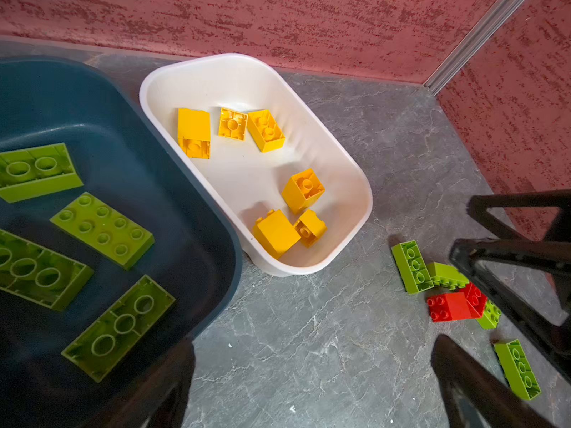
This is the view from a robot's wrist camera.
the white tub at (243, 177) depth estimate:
12 in.
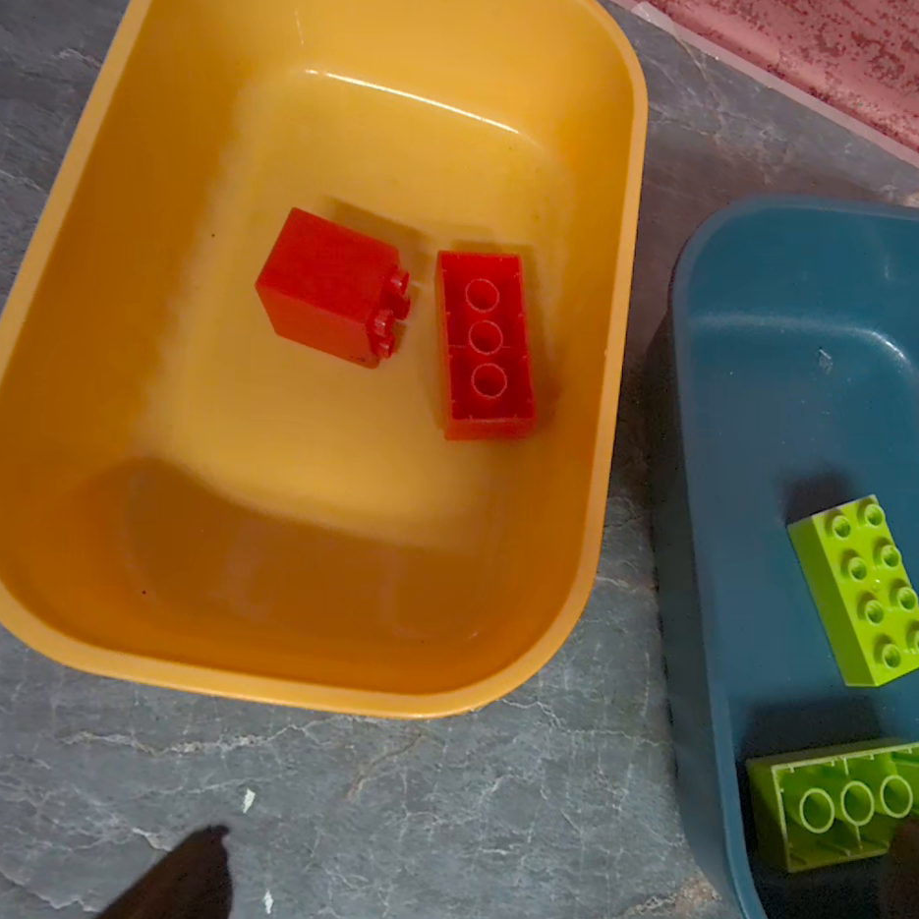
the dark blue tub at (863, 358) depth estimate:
12 in.
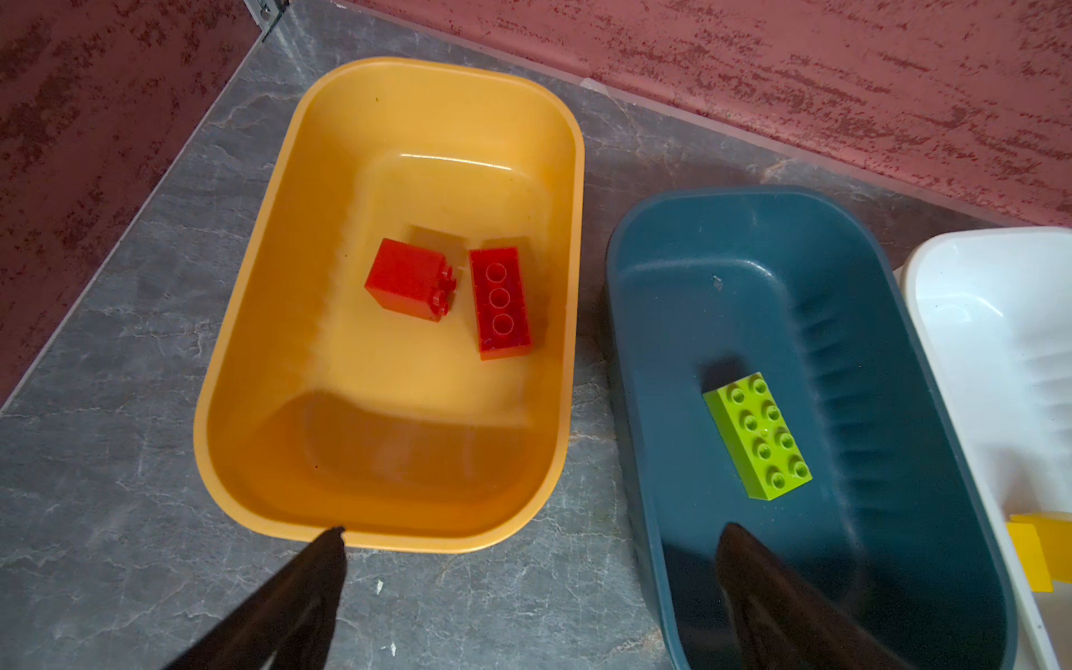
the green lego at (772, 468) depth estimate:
9 in.
